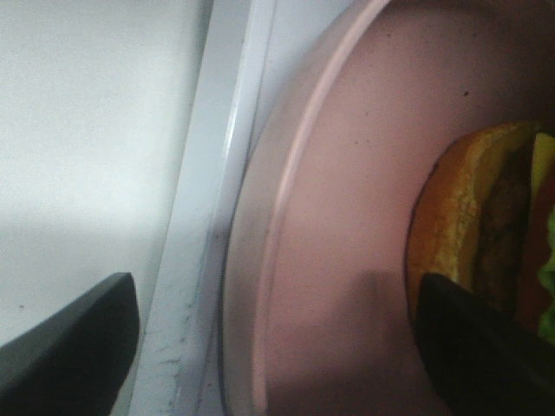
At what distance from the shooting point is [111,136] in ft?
0.506

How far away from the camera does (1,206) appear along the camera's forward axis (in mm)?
137

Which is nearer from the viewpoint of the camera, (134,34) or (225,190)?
(225,190)

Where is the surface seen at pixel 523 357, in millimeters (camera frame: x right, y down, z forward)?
(44, 30, 79)

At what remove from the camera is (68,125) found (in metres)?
0.146

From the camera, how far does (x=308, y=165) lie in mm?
140

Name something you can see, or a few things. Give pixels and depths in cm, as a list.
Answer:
- plate [347,217]: 15.3 cm
- burger [473,217]: 15.1 cm

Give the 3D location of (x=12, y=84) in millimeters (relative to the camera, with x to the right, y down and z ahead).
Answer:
(-82, -33, 136)

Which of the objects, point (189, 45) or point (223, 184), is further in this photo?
point (189, 45)

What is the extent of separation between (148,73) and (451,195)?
11.8 centimetres

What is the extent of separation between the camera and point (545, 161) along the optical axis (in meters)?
0.141

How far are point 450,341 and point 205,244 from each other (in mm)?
69

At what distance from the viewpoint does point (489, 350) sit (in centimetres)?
8.7

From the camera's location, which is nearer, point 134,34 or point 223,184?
point 223,184

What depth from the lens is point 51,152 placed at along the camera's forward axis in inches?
5.65

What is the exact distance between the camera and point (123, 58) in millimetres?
155

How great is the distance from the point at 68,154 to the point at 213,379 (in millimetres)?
87

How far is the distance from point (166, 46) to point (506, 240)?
0.139 m
